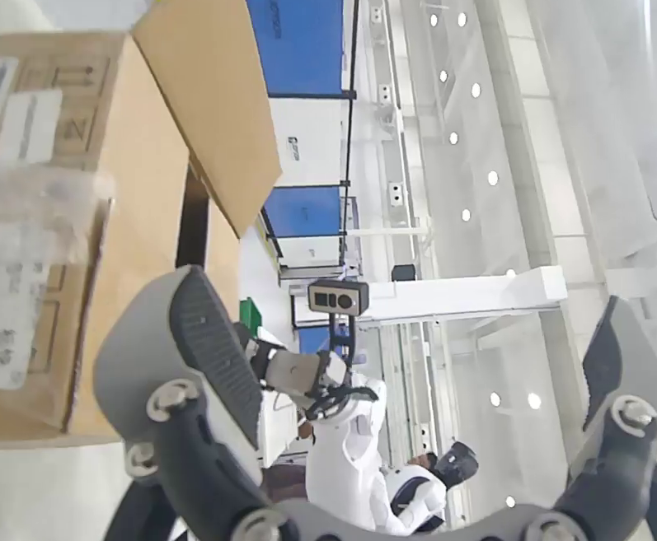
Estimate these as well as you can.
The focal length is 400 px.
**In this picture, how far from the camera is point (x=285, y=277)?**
~6792 mm.

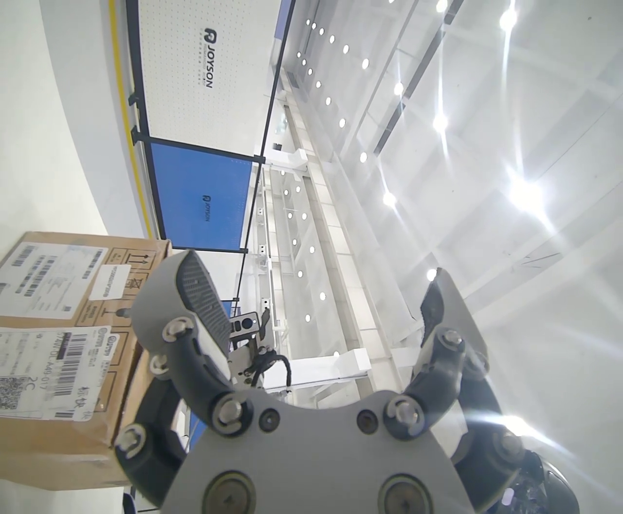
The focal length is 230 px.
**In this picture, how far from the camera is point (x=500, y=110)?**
~3744 mm.

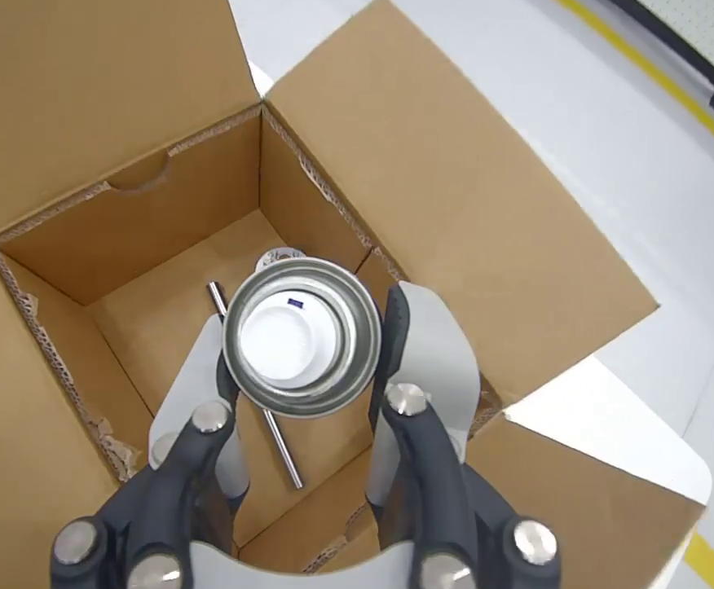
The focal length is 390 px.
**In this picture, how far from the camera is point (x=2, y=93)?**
~209 mm.

